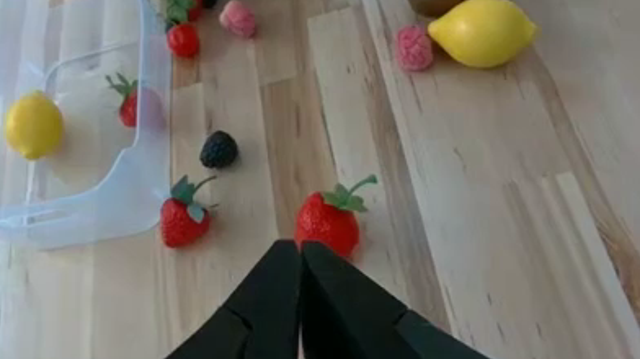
Is the gripper currently to the right of the strawberry at <183, 214>, so that it must move left?
=> yes
Is the gripper currently to the right of the dark berry at <219, 152>, so that it must move left?
=> yes
Is the gripper currently to the right of the small pink berry at <412, 39>, so that it must move left?
=> no
In the direction the gripper is pointing, how far off is the dark berry at <219, 152>?
=> 238 mm
Is the strawberry at <183, 214> still farther away than 410 mm along the line the tool tip is pointing?
=> no
Gripper vs the small pink berry at <412, 39> in the camera picture: move up or move down to point straight at it?
=> up
